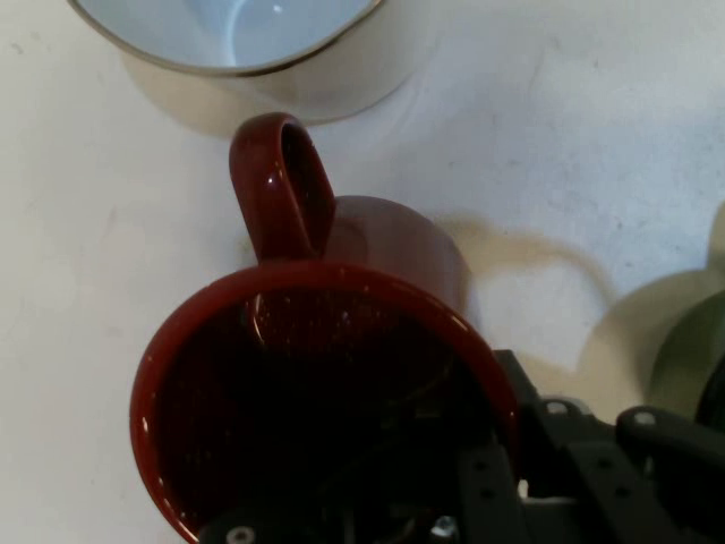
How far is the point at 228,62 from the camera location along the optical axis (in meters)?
0.27

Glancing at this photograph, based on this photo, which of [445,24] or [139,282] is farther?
[139,282]

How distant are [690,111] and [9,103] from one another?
0.27m

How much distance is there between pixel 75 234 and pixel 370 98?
13.7 cm

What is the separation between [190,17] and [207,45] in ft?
0.04

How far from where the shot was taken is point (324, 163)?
0.27 meters

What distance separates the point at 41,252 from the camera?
0.949 ft

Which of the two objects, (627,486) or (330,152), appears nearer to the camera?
(627,486)

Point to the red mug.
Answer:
(341, 374)

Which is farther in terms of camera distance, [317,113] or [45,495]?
[45,495]

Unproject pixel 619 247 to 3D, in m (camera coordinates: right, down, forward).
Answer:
(0.093, -0.009, 0.250)

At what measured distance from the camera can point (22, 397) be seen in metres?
0.29

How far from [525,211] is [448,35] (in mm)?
71

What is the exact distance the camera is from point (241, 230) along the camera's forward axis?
0.899ft

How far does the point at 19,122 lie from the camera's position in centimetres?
28.7

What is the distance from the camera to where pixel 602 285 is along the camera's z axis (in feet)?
0.83

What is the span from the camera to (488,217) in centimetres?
25.7

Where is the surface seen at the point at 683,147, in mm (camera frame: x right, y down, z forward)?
(113, -44, 244)
